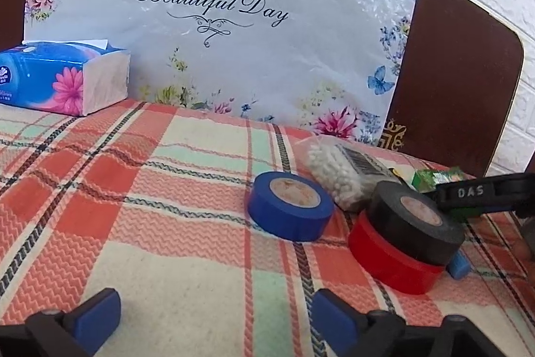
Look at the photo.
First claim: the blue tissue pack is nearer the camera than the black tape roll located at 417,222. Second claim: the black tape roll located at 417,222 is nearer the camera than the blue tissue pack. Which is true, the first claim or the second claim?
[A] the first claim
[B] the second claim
B
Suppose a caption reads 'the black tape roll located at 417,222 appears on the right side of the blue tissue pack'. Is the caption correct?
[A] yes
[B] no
A
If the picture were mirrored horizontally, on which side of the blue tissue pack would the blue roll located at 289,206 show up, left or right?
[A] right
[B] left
B
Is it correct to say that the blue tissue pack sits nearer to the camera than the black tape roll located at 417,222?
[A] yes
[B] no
B
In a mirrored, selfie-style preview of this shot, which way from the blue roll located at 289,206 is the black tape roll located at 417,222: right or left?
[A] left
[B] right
A
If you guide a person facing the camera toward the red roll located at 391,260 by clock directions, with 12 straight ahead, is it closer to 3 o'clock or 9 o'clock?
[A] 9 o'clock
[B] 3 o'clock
A
